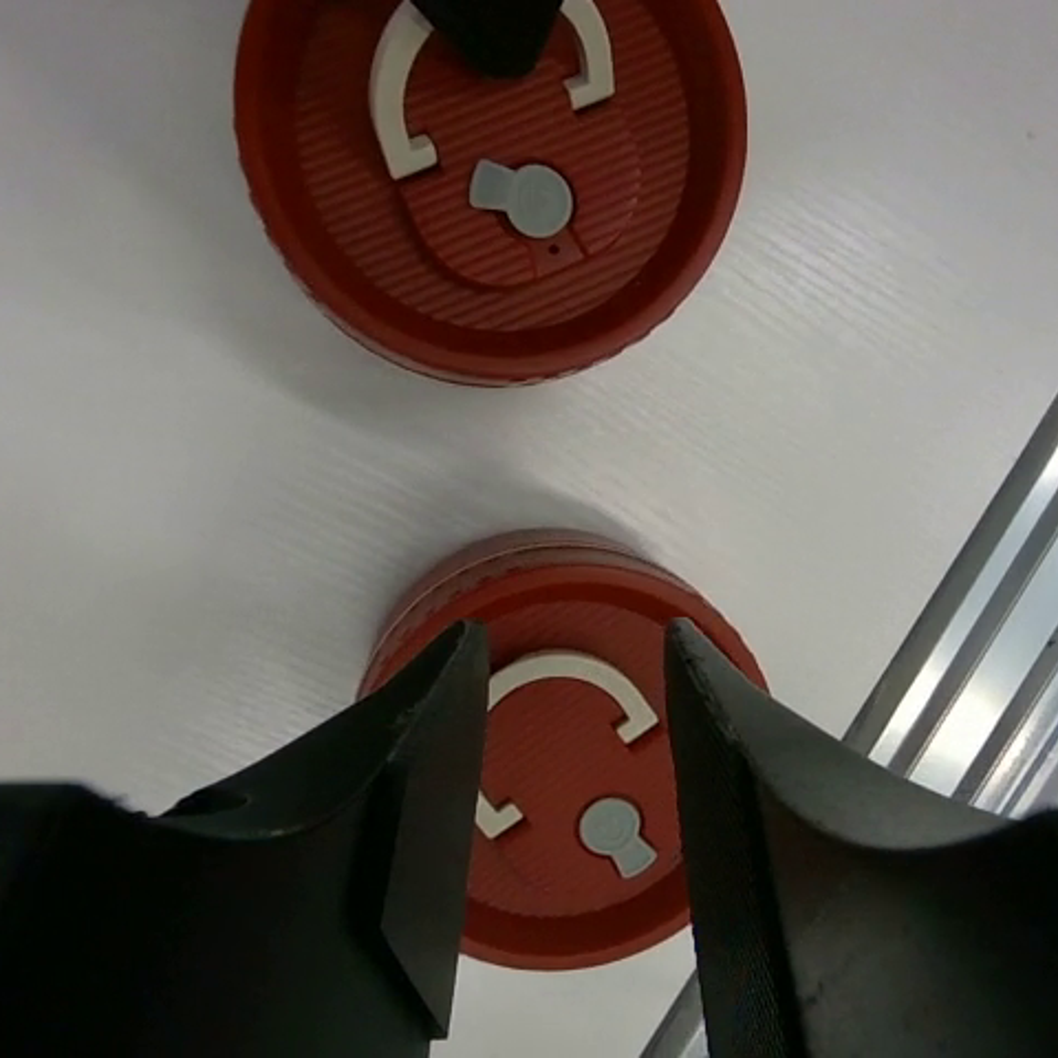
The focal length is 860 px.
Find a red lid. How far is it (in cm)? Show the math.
Pixel: (433, 276)
Edges: (252, 192), (737, 192)
Size in the image = 737 - 252 = 485 px
Actual size ≈ 10.9 cm
Distance from the camera = focal length * actual size / size in the image = 860 * 10.9 / 485 = 19.3 cm
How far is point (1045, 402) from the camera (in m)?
0.29
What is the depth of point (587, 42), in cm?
18.6
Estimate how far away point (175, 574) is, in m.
0.26
